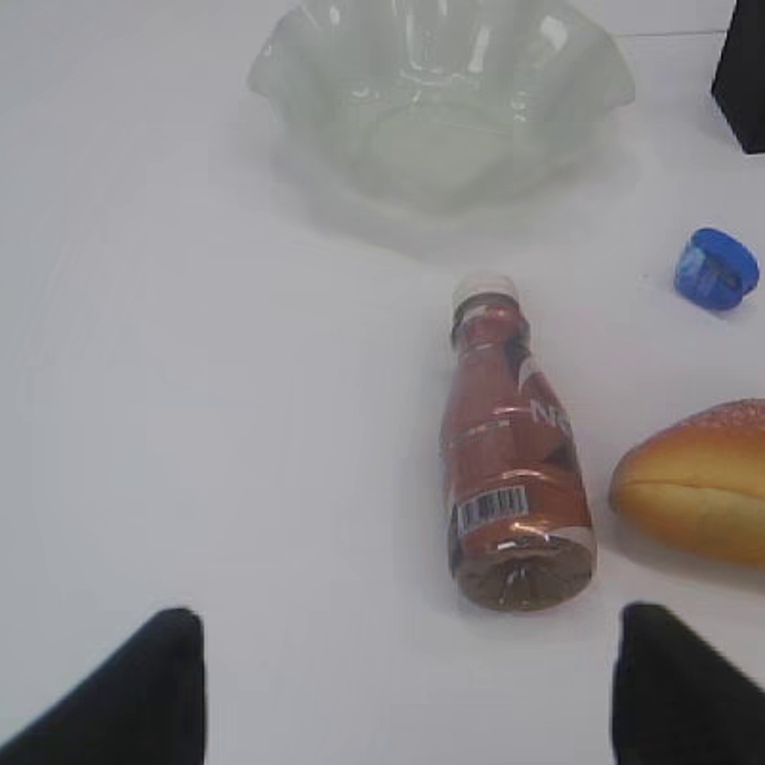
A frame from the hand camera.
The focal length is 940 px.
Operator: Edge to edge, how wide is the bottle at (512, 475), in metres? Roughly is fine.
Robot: 0.05 metres wide.
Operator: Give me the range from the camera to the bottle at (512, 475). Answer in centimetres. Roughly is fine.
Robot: Somewhere near 36 centimetres.
